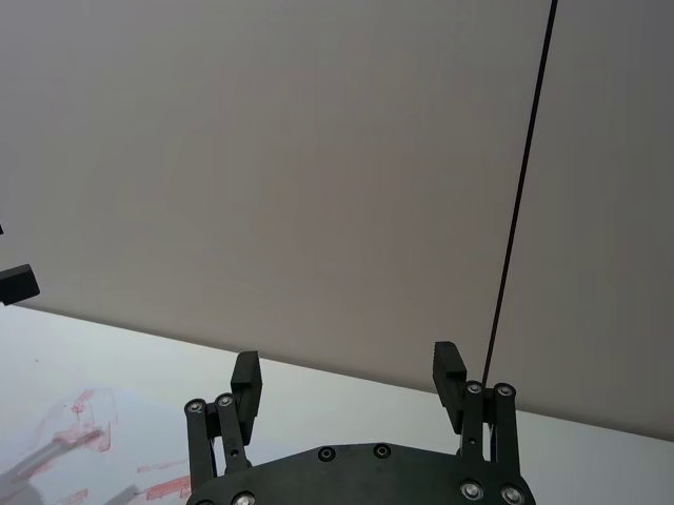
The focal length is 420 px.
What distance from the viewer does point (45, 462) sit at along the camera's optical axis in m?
0.373

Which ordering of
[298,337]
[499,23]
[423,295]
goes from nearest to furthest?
1. [499,23]
2. [423,295]
3. [298,337]

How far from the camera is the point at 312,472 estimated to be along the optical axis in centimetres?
9.8

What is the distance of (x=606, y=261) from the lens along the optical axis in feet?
1.129

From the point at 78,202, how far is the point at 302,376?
1.206 ft

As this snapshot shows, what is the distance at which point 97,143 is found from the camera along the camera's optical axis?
489 millimetres

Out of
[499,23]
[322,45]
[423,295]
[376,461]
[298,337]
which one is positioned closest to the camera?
[376,461]

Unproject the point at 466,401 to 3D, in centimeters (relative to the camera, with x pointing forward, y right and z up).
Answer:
(14.0, 4.4, -5.0)

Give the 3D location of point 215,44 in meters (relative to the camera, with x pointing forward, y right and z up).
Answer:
(0.394, -0.116, 0.200)

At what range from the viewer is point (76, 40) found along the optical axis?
0.445m

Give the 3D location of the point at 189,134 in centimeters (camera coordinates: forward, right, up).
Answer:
(44.1, -15.8, 12.7)

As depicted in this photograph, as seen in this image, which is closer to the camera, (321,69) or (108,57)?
(321,69)

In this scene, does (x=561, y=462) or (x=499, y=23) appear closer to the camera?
(x=499, y=23)

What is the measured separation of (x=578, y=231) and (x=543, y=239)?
0.088 feet

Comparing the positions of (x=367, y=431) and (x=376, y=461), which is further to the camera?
(x=367, y=431)

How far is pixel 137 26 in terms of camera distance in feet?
1.363

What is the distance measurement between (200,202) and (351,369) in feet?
0.846

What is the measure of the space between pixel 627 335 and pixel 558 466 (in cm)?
13.0

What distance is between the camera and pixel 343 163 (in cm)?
39.4

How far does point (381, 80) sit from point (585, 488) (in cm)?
38.5

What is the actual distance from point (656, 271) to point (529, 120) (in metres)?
0.161

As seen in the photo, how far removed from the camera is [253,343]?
521 millimetres

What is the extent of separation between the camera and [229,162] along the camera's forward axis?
436 millimetres
